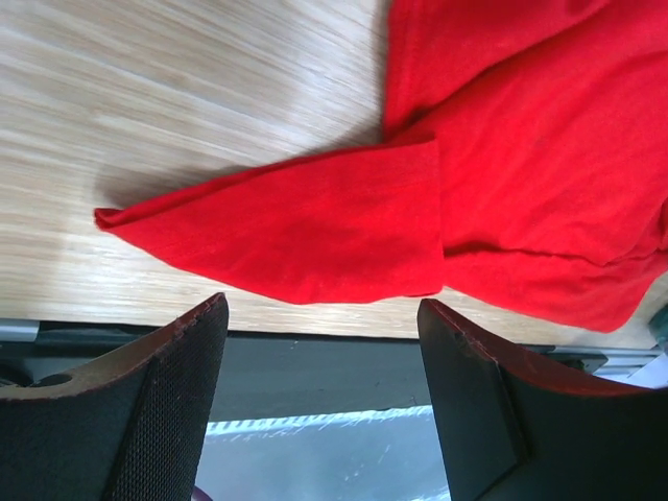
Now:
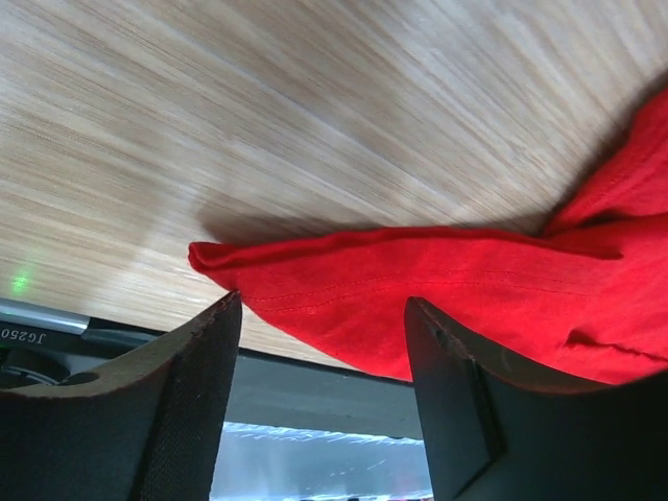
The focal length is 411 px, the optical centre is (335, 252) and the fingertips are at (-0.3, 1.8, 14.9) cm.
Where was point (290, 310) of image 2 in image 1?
[193, 252]
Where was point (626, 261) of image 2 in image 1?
[442, 142]
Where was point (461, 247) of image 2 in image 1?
[317, 169]
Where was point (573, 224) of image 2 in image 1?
[398, 127]
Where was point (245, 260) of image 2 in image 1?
[140, 214]
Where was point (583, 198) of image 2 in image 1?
[391, 102]
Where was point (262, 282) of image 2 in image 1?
[160, 230]
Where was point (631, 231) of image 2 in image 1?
[437, 118]
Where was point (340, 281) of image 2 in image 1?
[228, 219]
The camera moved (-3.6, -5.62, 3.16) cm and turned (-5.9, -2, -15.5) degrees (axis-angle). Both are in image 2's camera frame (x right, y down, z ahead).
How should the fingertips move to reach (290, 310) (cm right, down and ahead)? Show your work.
Match in image 1: (193, 252)
Lens distortion: small
Without the rotation = (193, 252) rotated by (5.9, 2, 15.5) degrees = (218, 174)
Shift in y = 174 − 310 = -136 px
Pixels from centre = 174 − 252 = -78 px
Depth = (focal length × move down − pixels from centre × move ahead) / shift = (411 × (-5.62) − (-78) × 3.16) / (-136) = (-2309.82 − (-246.48)) / (-136) = -2063.34 / (-136) = 15.2 cm
Right of the camera = (x − centre x) × depth / focal length = (290 − 335) × 15.2 / 411 = -1.7 cm
Down from the camera = (y − centre y) × depth / focal length = (310 − 252) × 15.2 / 411 = 2.1 cm
Offset = (right, down, depth) − fingertips = (-1.7, 2.1, 15.2) − (-0.3, 1.8, 14.9) = (-1.4, 0.3, 0.3) cm
Between the fingers? yes
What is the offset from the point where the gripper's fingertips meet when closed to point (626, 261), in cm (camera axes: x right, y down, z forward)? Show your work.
Match in image 1: (442, 142)
Lens distortion: small
Without the rotation = (442, 142) rotated by (5.9, 2, 15.5) degrees = (493, 131)
Shift in x = 493 − 626 = -133 px
Pixels from centre = 493 − 335 = 158 px
Depth = (focal length × move right − pixels from centre × move ahead) / shift = (411 × (-3.6) − 158 × 3.16) / (-133) = (-1479.6 − 499.28) / (-133) = -1978.88 / (-133) = 14.9 cm
Right of the camera ≈ 10.7 cm
Down from the camera ≈ 0.3 cm
Offset = (right, down, depth) − fingertips = (10.7, 0.3, 14.9) − (-0.3, 1.8, 14.9) = (11.0, -1.5, 0.0) cm
Between the fingers? no
